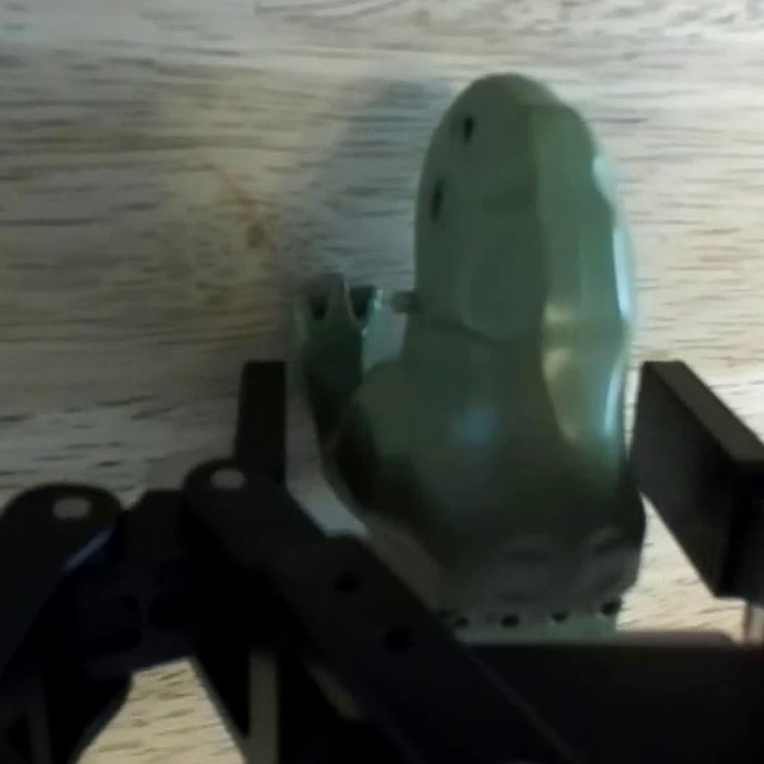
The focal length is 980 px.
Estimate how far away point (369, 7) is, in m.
0.152
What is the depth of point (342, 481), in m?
0.151
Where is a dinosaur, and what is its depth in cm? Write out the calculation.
Pixel: (509, 277)
Edge pixels: (453, 101), (479, 620)
Apparent size = √((479 - 453)² + (620 - 101)²) = 520 px
True size ≈ 7.4 cm
Depth = focal length · true size / apparent size = 980 · 7.4 / 520 = 13.9 cm
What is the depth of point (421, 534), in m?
0.139
